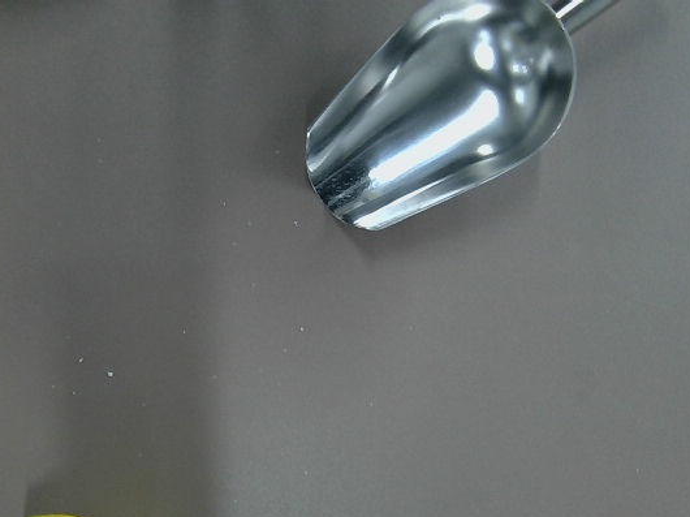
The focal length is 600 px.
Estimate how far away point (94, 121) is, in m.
0.35
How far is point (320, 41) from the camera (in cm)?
35.0
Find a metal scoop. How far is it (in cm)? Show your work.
Location: (468, 90)
Edges: (398, 31), (525, 158)
Size in pixels = sqrt((525 - 398)**2 + (158 - 31)**2) = 180 px
Actual size ~ 9.5 cm
Distance from the camera = focal length * actual size / size in pixels = 600 * 9.5 / 180 = 31.7 cm
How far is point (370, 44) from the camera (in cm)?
35.0
